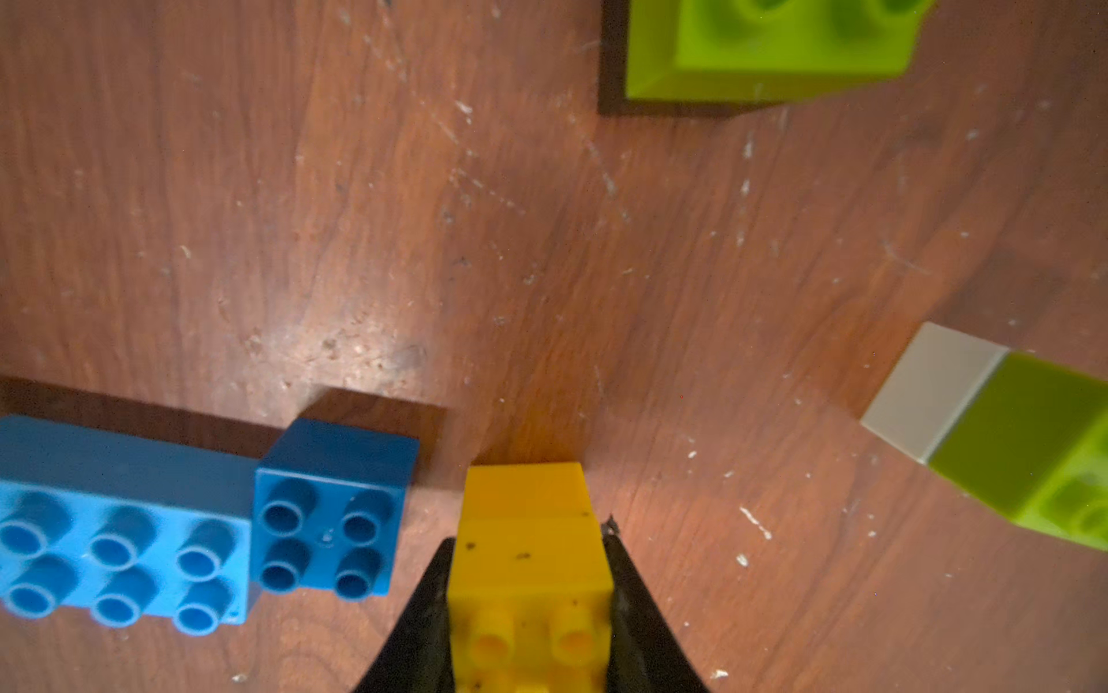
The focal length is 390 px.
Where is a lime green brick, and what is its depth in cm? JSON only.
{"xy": [756, 49], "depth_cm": 4.7}
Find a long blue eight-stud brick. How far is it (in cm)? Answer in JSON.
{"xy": [136, 525], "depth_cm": 8.1}
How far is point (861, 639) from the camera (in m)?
0.152
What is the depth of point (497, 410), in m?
0.103
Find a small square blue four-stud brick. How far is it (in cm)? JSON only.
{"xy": [332, 477], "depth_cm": 8.5}
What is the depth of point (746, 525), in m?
0.126
